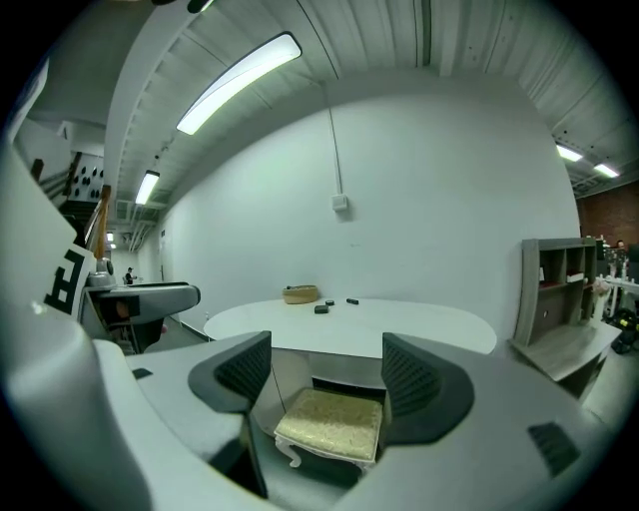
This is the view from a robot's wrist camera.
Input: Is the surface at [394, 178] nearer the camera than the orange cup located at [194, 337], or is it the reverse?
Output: I don't see the orange cup anywhere in the frame.
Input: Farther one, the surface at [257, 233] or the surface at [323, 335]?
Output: Of the surface at [257, 233] and the surface at [323, 335], the one with the larger depth is the surface at [257, 233].
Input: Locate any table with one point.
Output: [349, 324]
